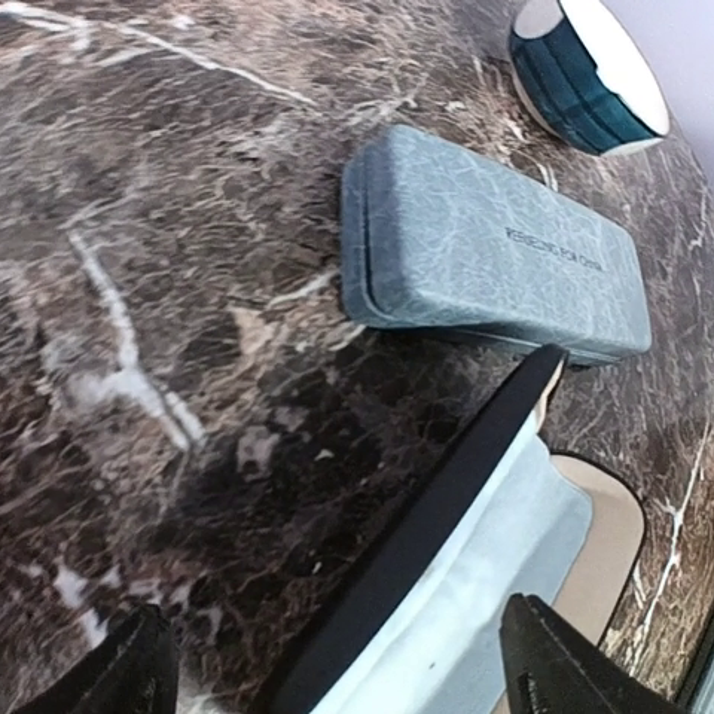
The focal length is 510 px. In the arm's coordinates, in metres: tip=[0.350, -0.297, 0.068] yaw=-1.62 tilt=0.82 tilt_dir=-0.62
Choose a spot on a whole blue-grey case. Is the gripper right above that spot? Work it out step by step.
Whole blue-grey case: at (463, 249)
Spot straight below the gripper: (320, 620)
Error right in the image ≈ 0.054 m
Error up in the image ≈ 0.101 m
Image right, in the arm's axes = (cos(yaw), sin(yaw)) = (cos(-1.62), sin(-1.62)) = (-0.049, -0.999)
Image up, in the arm's axes = (-sin(yaw), cos(yaw)) = (0.999, -0.049)
Move = error right × image right + error up × image up = 0.054 × (-0.049, -0.999) + 0.101 × (0.999, -0.049) = (0.098, -0.059) m
Goal = tip + move = (0.350, -0.297) + (0.098, -0.059) = (0.448, -0.356) m
Distance to move = √(0.098² + (-0.059)²) = 0.114 m
Lined up (within 0.02 m)? 0.114 ≥ 0.02, so no
